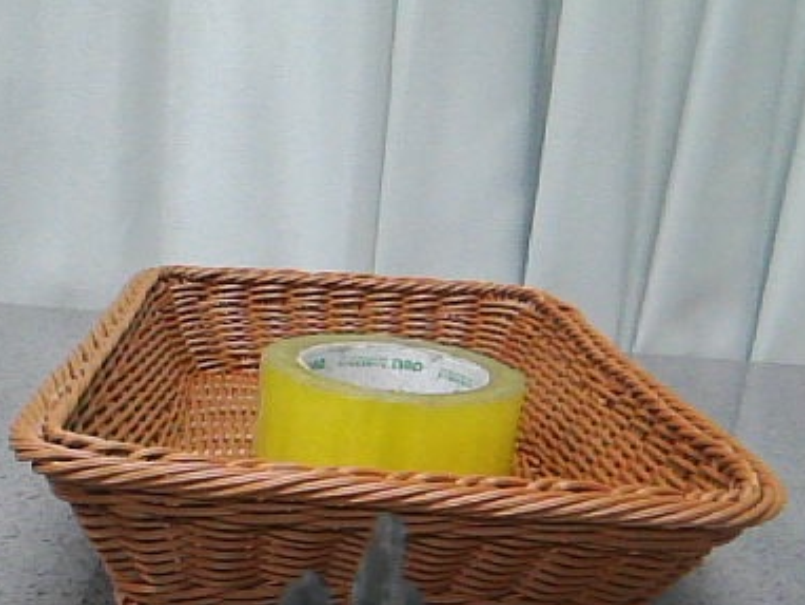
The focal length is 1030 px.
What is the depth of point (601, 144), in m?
0.753
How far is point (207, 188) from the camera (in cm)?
75.9
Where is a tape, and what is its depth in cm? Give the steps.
Pixel: (346, 397)
Edges: (263, 394), (519, 410)
Size in pixels = √((519 - 263)² + (410 - 394)²) = 256 px
Physical size ≈ 10.2 cm
Distance from the camera = focal length · physical size / size in pixels = 1030 · 10.2 / 256 = 41.0 cm
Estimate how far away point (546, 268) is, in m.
0.781
